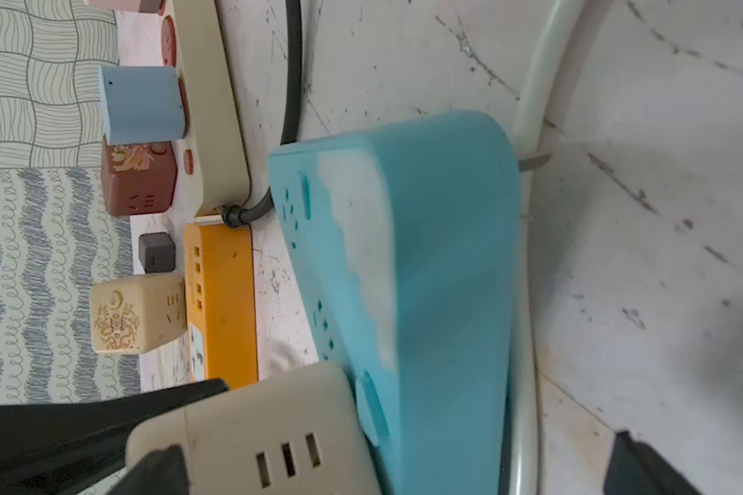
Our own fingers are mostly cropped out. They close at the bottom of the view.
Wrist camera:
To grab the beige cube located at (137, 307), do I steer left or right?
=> left
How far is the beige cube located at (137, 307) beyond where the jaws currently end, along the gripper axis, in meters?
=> 0.283m
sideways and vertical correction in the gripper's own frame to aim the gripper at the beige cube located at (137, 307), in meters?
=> left 0.216m / down 0.197m
